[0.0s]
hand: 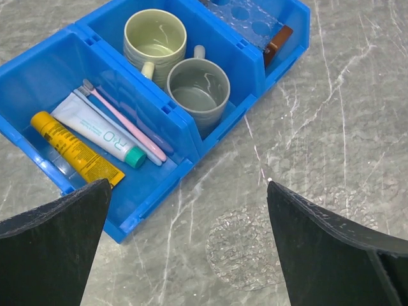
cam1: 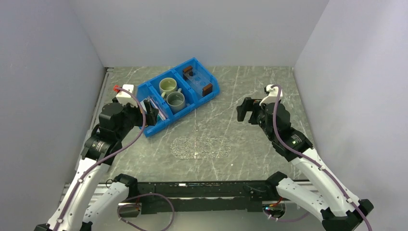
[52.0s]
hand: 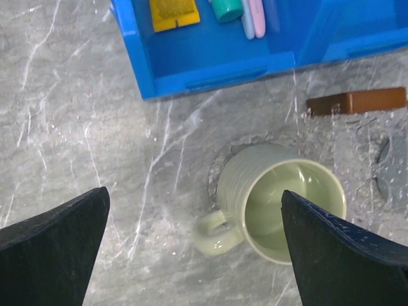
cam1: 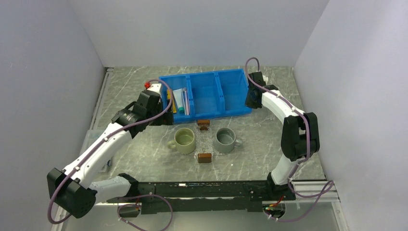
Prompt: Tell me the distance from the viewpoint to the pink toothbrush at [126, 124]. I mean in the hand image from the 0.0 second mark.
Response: 42.3 centimeters

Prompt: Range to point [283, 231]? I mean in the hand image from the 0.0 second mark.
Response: 12.0 centimeters

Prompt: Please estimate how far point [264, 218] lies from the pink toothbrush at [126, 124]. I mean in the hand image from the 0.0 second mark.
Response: 25.7 centimeters

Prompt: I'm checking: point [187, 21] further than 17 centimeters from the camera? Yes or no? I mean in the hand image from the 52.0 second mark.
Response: yes

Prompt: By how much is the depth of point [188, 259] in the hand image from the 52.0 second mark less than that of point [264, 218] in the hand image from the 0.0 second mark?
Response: 9.8 centimeters

